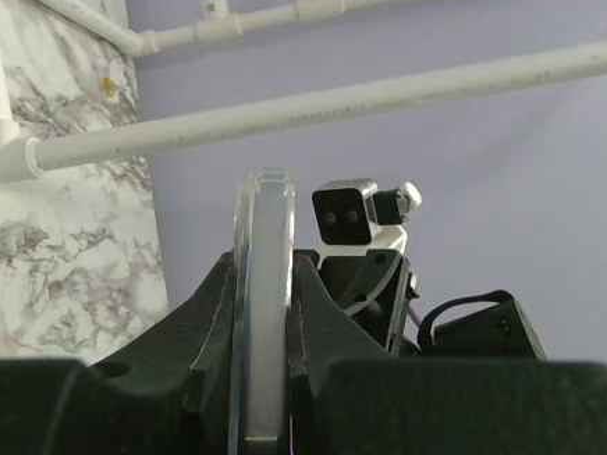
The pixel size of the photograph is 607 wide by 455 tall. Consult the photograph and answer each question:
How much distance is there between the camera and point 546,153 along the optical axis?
782mm

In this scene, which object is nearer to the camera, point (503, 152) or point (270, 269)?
point (270, 269)

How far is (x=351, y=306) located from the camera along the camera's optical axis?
0.30m

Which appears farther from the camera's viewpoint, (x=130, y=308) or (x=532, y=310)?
(x=532, y=310)

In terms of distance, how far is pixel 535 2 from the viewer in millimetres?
774

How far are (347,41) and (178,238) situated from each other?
398mm

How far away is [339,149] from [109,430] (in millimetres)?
794

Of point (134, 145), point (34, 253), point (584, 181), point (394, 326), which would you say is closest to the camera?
point (394, 326)

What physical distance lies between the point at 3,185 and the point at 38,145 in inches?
2.61

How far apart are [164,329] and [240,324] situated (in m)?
0.01

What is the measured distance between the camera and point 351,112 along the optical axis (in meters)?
0.41

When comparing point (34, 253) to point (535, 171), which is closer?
point (34, 253)

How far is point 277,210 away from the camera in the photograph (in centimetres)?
11.9

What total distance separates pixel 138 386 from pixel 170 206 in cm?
83.3

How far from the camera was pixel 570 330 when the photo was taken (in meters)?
0.79

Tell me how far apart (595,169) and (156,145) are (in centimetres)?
63.7

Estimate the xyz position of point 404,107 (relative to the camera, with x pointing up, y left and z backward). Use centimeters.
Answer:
(9.1, -7.6, -41.0)

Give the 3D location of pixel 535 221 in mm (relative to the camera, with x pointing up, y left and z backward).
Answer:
(9, -332, -788)

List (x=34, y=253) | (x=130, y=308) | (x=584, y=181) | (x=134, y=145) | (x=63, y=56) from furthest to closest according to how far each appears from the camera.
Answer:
(x=584, y=181)
(x=130, y=308)
(x=63, y=56)
(x=34, y=253)
(x=134, y=145)

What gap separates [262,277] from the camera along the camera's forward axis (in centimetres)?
11.3

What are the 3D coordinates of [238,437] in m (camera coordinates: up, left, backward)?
(-0.034, 0.011, -0.091)

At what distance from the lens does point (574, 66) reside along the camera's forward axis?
15.45 inches

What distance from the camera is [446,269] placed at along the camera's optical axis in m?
0.81
